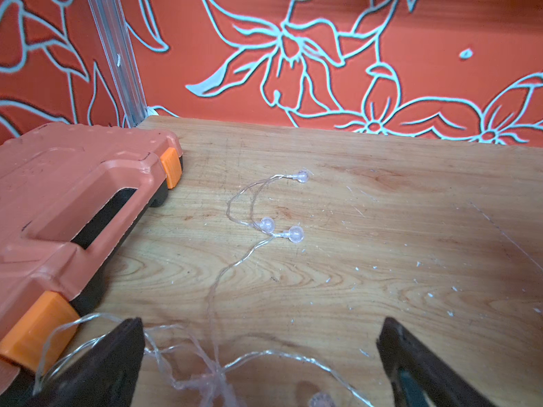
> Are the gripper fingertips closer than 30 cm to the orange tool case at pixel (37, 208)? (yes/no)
yes
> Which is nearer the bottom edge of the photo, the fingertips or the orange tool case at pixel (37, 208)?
the fingertips
